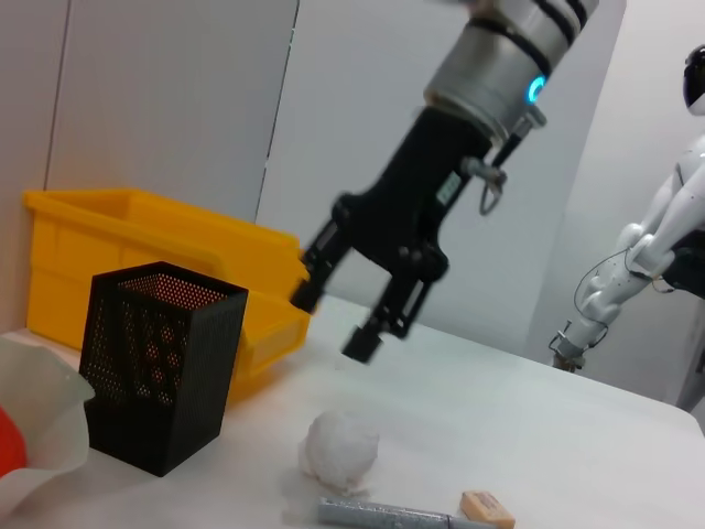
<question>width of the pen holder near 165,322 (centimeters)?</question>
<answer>9.6 centimeters.</answer>
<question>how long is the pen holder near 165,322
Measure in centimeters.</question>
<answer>13.6 centimeters.</answer>
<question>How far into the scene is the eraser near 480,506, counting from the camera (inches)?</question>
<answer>17.3 inches.</answer>
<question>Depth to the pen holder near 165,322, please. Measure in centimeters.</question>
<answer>39.3 centimeters.</answer>
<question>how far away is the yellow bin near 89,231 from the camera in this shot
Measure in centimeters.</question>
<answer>53.4 centimeters.</answer>
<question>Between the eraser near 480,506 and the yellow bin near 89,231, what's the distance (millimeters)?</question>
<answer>356 millimeters.</answer>
